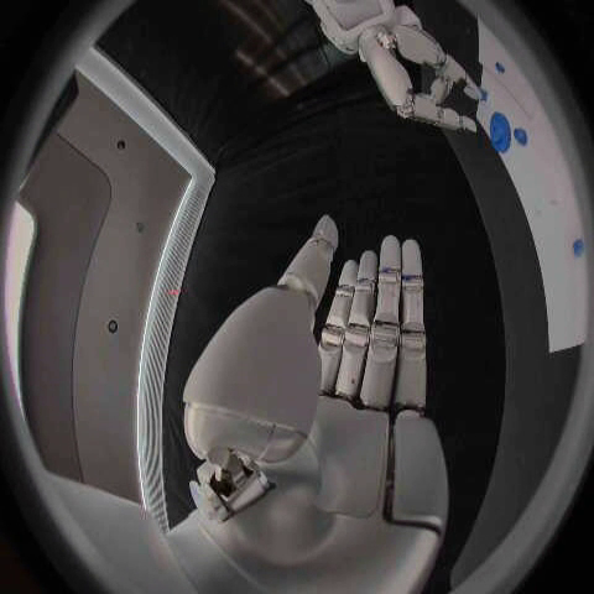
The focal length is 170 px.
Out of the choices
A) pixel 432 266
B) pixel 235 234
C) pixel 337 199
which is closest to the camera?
pixel 432 266

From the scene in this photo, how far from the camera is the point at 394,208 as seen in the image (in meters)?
0.59

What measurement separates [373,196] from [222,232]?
103.0 cm

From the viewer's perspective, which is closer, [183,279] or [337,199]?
[337,199]

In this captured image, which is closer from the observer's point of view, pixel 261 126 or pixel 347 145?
pixel 347 145

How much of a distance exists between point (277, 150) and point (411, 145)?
970mm

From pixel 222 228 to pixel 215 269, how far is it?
0.975ft

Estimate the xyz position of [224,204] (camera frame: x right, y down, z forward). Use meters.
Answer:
(-0.644, -0.642, 1.271)

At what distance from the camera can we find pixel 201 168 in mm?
1429

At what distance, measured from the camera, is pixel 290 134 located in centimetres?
113.5

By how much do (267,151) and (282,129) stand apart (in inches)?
8.22

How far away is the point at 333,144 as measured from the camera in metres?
0.86

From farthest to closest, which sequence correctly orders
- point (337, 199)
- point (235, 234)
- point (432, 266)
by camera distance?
point (235, 234)
point (337, 199)
point (432, 266)

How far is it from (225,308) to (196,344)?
30.3 cm

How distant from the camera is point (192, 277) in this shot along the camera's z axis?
1.17 metres

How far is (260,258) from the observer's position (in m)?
0.87

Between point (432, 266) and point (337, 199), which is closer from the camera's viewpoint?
point (432, 266)

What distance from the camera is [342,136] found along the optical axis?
84.4 cm

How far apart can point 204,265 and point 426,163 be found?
1.45m

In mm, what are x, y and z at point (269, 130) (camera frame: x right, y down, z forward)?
(-272, -1183, 1184)

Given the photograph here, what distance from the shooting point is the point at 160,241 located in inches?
43.40

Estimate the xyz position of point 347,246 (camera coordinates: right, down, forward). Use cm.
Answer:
(18.8, -16.6, 65.0)

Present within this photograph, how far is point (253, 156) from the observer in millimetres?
1312
